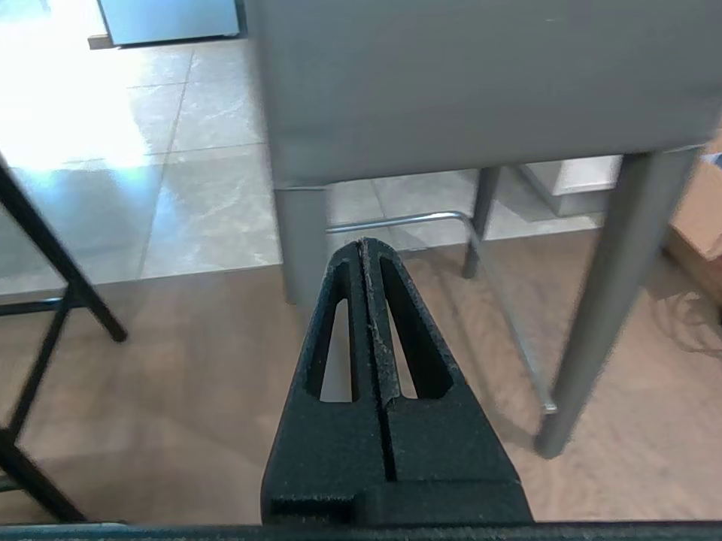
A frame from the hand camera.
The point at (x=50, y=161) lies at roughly 148.0 centimeters from the camera.
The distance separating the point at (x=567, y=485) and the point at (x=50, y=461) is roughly 82.9 centimeters.
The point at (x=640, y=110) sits 40.8 centimeters from the camera.
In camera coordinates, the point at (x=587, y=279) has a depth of 58.2 centimeters.
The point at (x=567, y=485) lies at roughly 75.6 centimeters from the camera.
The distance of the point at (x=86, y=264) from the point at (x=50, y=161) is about 59.7 centimeters.
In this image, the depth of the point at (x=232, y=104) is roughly 177.7 centimeters.
